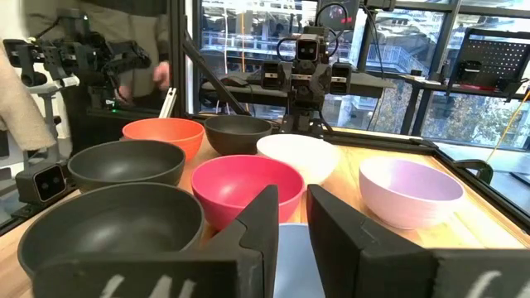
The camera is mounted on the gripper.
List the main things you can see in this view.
Assorted bowls, wooden tabletop, robot arms, gripper fingers, windows
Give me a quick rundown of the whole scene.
Several bowls in different colours sit on a light wooden table, with black gripper fingers in the foreground. Other black robotic hardware stands behind and to the left. Large windows at the back look out on a building and some trees.
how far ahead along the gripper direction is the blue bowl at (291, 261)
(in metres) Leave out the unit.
0.126
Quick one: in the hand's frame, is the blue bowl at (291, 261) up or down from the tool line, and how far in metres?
down: 0.152
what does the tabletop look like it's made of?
Light-coloured wood
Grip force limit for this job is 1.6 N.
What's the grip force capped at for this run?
1.6 N
